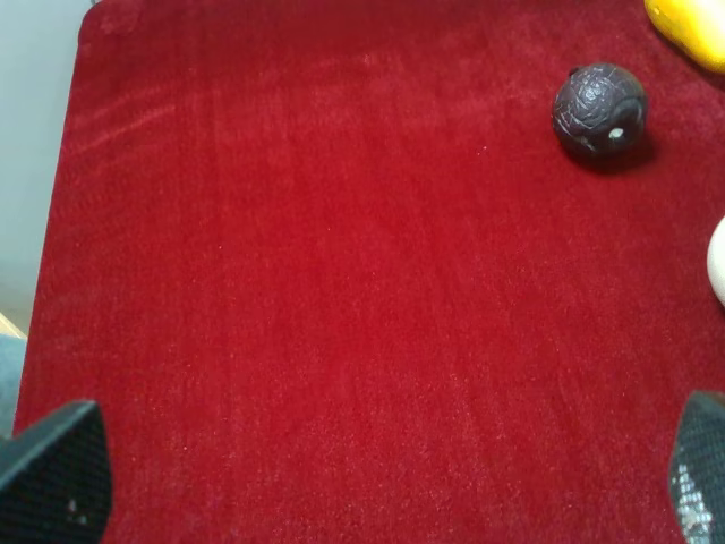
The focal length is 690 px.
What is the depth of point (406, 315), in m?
0.43
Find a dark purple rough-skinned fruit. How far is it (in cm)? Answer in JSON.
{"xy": [600, 104], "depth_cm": 43.7}
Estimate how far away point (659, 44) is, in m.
0.54
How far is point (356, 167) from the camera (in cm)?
49.8
